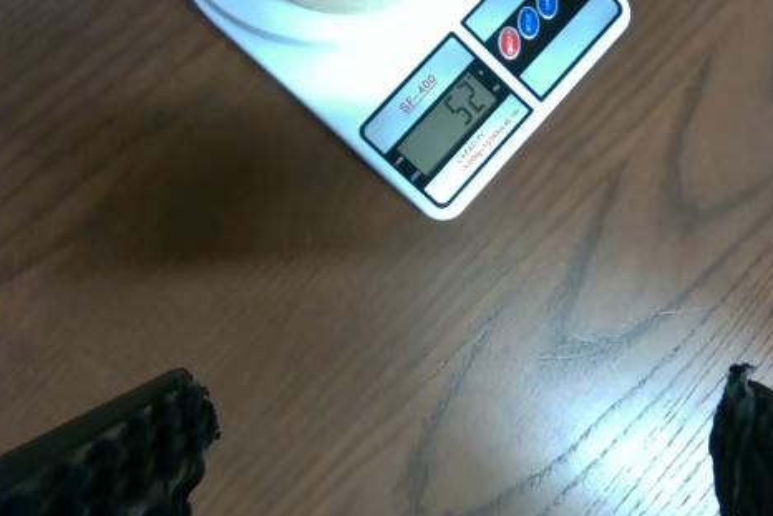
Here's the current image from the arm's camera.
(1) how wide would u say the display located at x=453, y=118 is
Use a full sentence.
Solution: Side to side, the width of the display located at x=453, y=118 is about 2.0 cm.
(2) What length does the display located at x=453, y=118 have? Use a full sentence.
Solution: Tip to tip, the display located at x=453, y=118 measures about 5.2 cm.
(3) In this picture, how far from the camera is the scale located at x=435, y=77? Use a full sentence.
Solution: The scale located at x=435, y=77 appears at a camera distance of 26.0 cm.
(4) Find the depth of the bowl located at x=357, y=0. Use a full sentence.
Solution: Seen from the camera, the bowl located at x=357, y=0 lies at a depth of 22.6 cm.
